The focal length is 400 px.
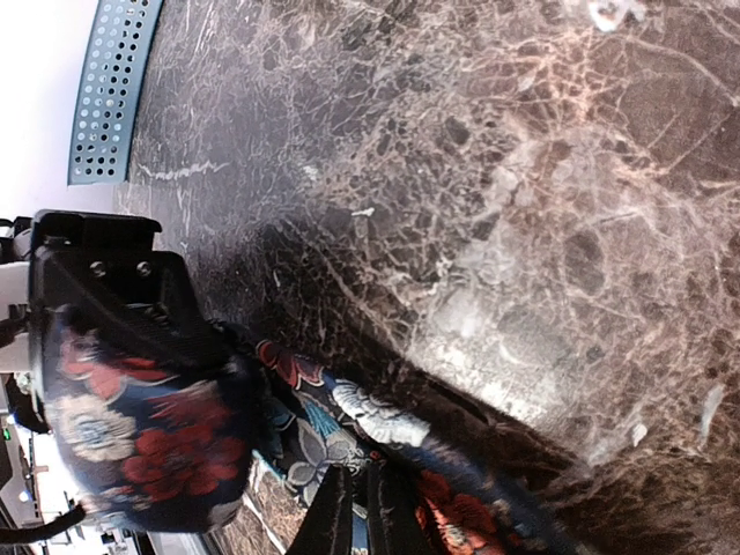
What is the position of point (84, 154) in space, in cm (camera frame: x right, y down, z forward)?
(-34.4, -15.5, 39.8)

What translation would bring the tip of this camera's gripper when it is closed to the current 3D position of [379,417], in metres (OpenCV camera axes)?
(0.005, -0.018, -0.003)

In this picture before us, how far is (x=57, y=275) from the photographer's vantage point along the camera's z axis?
0.110 m

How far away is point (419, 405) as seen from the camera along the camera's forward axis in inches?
3.57

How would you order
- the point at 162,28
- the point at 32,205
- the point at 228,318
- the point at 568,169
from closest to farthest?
the point at 568,169, the point at 228,318, the point at 162,28, the point at 32,205

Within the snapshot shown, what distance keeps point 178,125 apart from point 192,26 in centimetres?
8.7

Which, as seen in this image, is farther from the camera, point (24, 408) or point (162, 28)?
point (162, 28)

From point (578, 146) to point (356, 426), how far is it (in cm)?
8.0

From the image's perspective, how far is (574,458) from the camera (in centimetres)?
6.1

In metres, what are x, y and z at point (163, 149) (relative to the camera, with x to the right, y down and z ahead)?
(-0.158, -0.104, 0.283)

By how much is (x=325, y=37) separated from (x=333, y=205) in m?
0.059

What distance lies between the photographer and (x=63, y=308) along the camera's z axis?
3.87 inches

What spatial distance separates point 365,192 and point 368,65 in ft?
0.123

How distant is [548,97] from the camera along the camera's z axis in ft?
0.209

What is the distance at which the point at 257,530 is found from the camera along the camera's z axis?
6.67 inches

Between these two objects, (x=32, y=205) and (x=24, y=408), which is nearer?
(x=24, y=408)

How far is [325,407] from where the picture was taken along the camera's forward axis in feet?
0.341

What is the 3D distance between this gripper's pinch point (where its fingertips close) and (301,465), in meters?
0.027

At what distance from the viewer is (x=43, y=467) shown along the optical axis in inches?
92.41

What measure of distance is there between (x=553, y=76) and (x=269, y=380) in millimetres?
114

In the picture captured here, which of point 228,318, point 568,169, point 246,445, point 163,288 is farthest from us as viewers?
point 228,318

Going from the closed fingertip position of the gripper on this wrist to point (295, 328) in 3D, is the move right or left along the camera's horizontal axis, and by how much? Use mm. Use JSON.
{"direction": "left", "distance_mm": 22}

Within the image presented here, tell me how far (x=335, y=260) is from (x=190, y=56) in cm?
23.4

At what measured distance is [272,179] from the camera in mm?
141

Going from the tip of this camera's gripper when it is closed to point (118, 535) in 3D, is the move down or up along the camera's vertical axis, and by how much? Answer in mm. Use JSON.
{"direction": "down", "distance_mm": 2050}

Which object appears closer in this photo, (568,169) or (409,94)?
(568,169)

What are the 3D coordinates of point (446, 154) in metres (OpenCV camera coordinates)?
(0.019, -0.027, 0.083)
